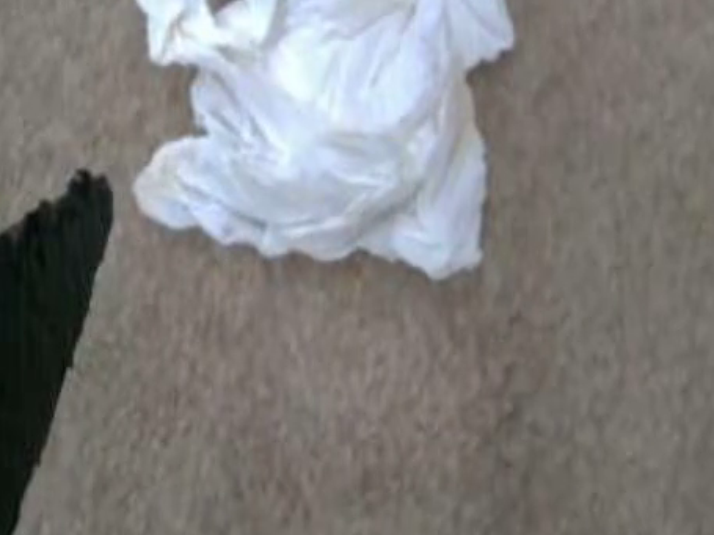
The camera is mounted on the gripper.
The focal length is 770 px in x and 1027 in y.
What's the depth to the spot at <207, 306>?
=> 18.3 centimeters
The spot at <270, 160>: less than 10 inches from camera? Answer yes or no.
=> yes
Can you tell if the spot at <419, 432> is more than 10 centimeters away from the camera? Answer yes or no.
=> yes
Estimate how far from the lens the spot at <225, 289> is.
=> 18.4 centimeters
